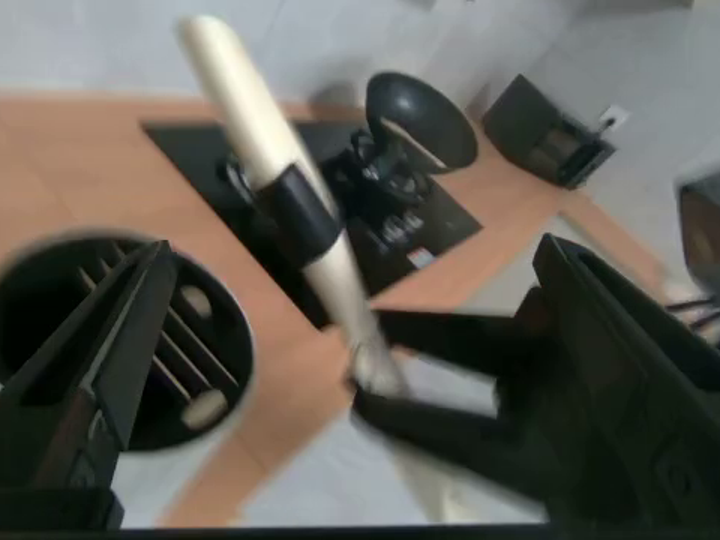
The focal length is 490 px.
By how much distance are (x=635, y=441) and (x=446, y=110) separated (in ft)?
3.582

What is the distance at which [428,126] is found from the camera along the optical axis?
1090 mm

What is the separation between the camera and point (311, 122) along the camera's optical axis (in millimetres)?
977

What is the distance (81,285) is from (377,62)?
3.328 ft

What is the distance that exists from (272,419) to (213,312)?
23.5 cm

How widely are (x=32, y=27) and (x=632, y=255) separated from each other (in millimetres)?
1833

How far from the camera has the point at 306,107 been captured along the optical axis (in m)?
1.017

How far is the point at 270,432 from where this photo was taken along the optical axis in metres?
0.474

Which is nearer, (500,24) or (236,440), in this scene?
(236,440)

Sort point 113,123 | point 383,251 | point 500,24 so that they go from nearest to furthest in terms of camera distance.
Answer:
1. point 113,123
2. point 383,251
3. point 500,24

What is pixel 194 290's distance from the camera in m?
0.289

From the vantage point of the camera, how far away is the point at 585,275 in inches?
4.30

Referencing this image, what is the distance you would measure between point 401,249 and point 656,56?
1499 mm

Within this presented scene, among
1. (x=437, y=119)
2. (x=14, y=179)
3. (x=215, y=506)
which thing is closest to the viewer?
(x=215, y=506)

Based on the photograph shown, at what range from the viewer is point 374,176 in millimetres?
901

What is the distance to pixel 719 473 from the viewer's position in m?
0.072

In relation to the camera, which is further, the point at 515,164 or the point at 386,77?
the point at 515,164

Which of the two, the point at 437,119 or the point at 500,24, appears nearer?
the point at 437,119

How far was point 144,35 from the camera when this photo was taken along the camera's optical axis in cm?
67.4

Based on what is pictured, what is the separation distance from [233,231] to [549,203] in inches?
50.40

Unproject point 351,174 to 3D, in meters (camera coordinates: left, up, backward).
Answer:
(0.018, 0.176, -0.894)

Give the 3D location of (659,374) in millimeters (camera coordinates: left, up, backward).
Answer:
(-50, -18, -85)

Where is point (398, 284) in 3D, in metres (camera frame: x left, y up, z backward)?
(-0.059, -0.022, -0.790)
